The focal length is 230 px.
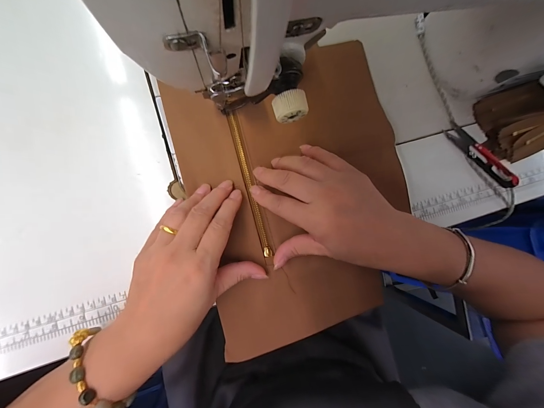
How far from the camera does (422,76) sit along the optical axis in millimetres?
284

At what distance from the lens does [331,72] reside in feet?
0.891

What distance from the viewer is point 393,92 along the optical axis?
284 mm

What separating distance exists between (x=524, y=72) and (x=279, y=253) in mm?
326

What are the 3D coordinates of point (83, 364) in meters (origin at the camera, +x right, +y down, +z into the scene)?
(-0.152, 0.130, 0.189)

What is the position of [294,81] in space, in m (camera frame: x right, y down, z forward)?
(0.014, -0.073, 0.140)

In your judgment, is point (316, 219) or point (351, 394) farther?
point (351, 394)

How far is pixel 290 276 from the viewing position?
0.254 m

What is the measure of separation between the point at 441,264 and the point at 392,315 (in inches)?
30.69

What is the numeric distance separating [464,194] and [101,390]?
1.358 ft

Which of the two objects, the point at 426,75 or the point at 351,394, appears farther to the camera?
the point at 426,75

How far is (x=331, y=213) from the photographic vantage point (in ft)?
0.633

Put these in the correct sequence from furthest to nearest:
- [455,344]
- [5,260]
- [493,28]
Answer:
[455,344] → [5,260] → [493,28]

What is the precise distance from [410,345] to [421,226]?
0.827 metres

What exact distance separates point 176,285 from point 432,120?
331 millimetres

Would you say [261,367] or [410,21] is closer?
[410,21]

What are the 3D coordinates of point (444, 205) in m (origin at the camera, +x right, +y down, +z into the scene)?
(0.207, 0.001, 0.281)

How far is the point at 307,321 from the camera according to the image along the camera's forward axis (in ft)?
0.875

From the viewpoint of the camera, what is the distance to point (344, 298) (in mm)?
271

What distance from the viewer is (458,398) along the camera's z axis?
217mm

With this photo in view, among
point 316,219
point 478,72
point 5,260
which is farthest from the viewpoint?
point 5,260

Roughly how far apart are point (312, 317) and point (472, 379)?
2.188 feet

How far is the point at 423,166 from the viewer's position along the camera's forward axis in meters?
0.277
